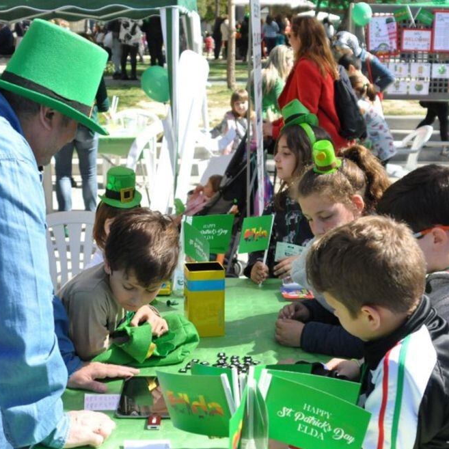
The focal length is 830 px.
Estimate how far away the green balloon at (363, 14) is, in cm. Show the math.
Edges: (361, 1), (361, 26)
Physical size ≈ 35.1 cm
Apparent size = 26 − 1 = 25 px
Distance from the camera = focal length × physical size / apparent size = 830 × 35.1 / 25 = 1165.3 cm
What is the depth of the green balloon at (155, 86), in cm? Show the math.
Edges: (155, 65), (155, 101)
Physical size ≈ 35.8 cm
Apparent size = 101 − 65 = 36 px
Distance from the camera = focal length × physical size / apparent size = 830 × 35.8 / 36 = 825.4 cm
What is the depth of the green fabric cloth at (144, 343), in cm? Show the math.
Edges: (92, 358), (196, 347)
Physical size ≈ 32.5 cm
Apparent size = √((196 − 92)² + (358 − 347)²) = 105 px
Distance from the camera = focal length × physical size / apparent size = 830 × 32.5 / 105 = 256.9 cm
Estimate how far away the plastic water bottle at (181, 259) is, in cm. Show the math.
Edges: (181, 226), (177, 295)
Physical size ≈ 28.1 cm
Apparent size = √((181 − 177)² + (295 − 226)²) = 69 px
Distance from the camera = focal length × physical size / apparent size = 830 × 28.1 / 69 = 338.0 cm
